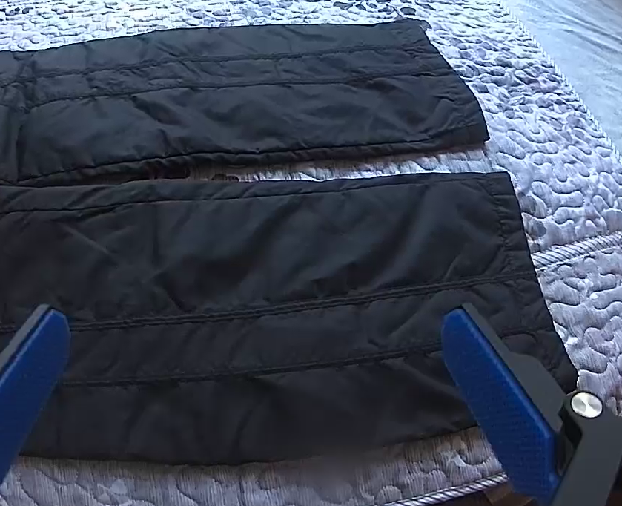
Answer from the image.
Q1. Which of these is closer to the viewer: the spot at pixel 242,495 or the spot at pixel 247,87?
A1. spot at pixel 242,495

Q2. the spot at pixel 215,313 further than 20 centimeters from cam
Yes or no?
A2. Yes.

Q3. Depth to the spot at pixel 121,81, please. (Unit: centimetres) Digits only.
A3. 38.8

Q4. How do the spot at pixel 108,152 and the spot at pixel 51,429 compare, which is closer to the camera?
A4. spot at pixel 51,429

Q5. How far away does the spot at pixel 93,143 sit from the point where this was shot? (Unit: centimetres) Digits only.
A5. 34.5

Q6. how far between the spot at pixel 108,152 and the spot at pixel 121,81
(Unit: centimetres) Digits only.
A6. 9.5

